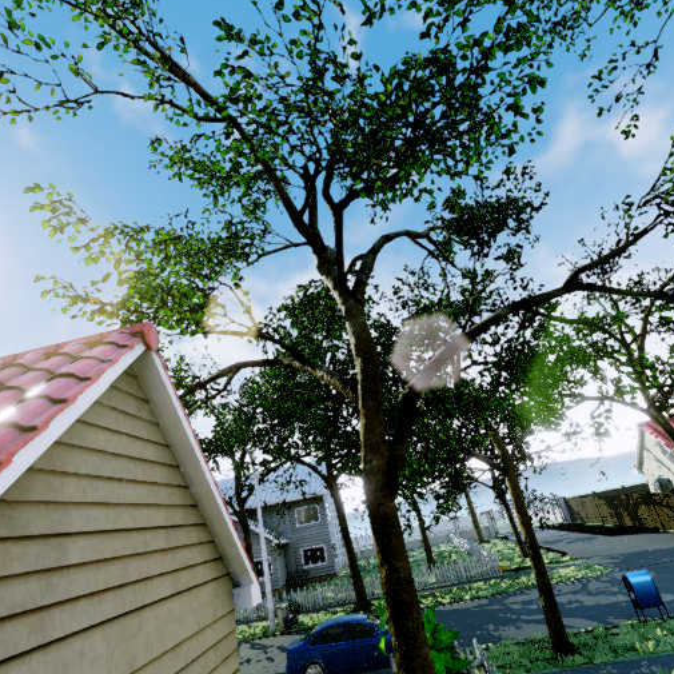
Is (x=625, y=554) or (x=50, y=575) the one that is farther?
(x=625, y=554)

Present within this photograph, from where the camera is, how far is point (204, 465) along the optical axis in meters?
6.02

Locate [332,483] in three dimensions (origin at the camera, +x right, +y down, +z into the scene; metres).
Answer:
(-0.29, 7.93, 23.28)

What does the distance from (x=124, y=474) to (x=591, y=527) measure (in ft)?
136

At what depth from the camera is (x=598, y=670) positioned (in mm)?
10305

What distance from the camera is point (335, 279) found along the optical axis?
7.75 meters

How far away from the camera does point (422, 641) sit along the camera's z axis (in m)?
5.37

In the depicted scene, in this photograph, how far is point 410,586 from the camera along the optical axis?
18.3ft

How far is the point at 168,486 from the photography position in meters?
5.48

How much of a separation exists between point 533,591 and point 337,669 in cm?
1073

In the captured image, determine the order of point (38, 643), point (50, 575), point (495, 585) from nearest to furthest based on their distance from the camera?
point (38, 643), point (50, 575), point (495, 585)

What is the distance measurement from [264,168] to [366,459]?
5.86 metres

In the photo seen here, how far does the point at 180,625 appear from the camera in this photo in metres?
4.99

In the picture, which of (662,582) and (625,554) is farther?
(625,554)

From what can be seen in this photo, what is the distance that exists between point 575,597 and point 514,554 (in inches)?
521

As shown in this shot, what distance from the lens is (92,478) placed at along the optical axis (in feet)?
13.3

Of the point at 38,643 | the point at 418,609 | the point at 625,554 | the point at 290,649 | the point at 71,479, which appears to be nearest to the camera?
the point at 38,643

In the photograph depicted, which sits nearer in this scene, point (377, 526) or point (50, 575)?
point (50, 575)

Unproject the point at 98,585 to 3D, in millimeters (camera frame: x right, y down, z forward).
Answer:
(-2171, 2241, 3791)

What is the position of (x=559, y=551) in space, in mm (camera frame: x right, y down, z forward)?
(14031, 13581, 27956)

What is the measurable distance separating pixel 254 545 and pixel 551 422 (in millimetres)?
23775

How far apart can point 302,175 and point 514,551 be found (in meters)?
31.1

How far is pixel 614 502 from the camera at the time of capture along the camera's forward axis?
112 ft
